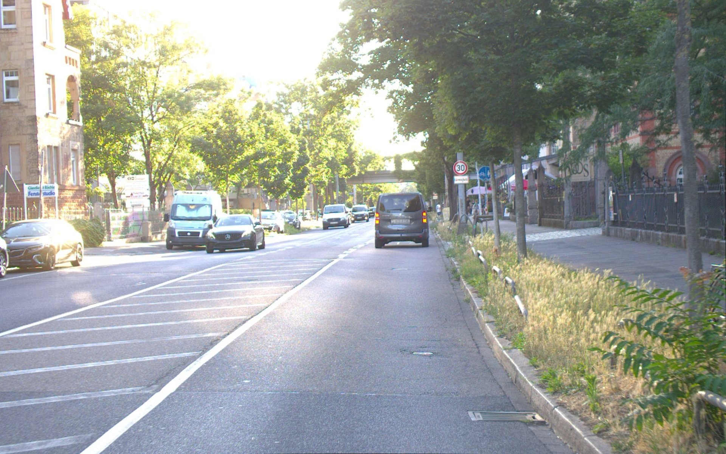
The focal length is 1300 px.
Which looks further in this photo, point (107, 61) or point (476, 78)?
point (107, 61)

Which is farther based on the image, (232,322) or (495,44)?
(495,44)

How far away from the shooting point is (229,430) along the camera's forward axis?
8877 millimetres

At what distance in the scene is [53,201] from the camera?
62450 mm

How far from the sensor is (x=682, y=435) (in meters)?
6.70

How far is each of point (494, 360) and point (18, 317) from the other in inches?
328

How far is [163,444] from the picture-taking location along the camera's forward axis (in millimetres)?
8500

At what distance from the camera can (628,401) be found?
8595 mm

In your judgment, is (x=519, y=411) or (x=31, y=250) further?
(x=31, y=250)

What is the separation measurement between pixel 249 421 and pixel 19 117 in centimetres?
5563

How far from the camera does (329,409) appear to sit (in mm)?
9900

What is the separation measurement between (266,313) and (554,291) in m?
4.20

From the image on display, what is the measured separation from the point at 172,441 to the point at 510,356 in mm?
5180

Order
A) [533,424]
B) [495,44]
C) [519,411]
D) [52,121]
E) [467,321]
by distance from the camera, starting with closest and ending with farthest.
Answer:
[533,424], [519,411], [467,321], [495,44], [52,121]

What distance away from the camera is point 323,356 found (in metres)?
13.3

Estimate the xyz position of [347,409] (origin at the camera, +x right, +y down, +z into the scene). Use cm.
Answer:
(-10, 144, 1001)

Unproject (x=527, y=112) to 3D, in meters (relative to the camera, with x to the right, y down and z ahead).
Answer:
(2.76, -1.80, 21.41)

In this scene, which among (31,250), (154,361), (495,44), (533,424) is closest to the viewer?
(533,424)

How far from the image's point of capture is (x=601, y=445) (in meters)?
7.83

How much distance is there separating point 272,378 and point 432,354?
8.29ft

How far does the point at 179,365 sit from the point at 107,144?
225ft

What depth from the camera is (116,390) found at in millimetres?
10862

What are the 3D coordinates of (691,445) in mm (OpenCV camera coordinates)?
(1763, 1180, 6903)
